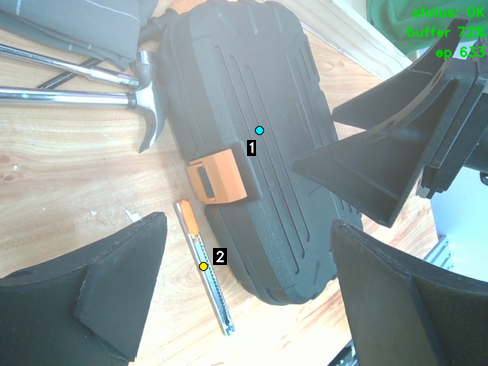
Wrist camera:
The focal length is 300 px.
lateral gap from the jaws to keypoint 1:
right by 0.3 in
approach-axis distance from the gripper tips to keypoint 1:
3.6 in
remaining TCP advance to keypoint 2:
1.0 in
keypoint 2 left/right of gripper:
left
